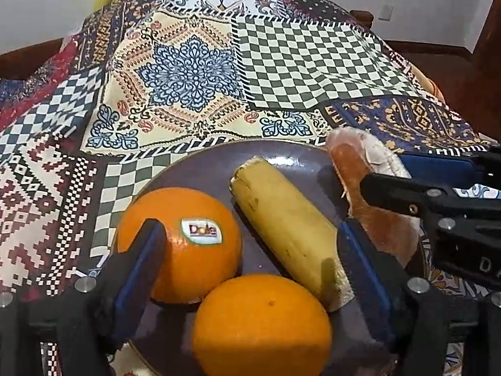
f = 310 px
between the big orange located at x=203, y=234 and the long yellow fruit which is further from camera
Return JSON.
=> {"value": "long yellow fruit"}
